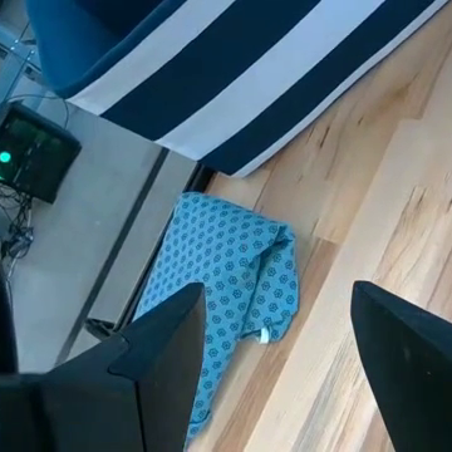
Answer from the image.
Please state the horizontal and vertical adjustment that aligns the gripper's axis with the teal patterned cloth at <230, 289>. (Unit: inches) Move the gripper 1.0 inches left and 5.6 inches down.
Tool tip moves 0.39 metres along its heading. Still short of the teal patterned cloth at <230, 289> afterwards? No.
